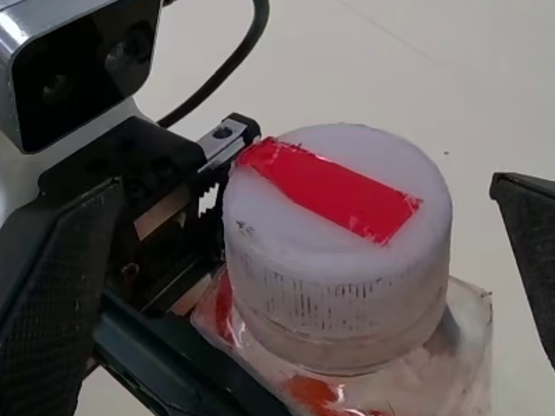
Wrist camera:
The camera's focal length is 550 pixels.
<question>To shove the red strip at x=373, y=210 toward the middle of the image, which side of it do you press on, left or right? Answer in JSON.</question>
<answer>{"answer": "right"}</answer>
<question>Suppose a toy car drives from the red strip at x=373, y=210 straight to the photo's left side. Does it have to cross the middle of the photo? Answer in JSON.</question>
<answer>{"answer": "yes"}</answer>
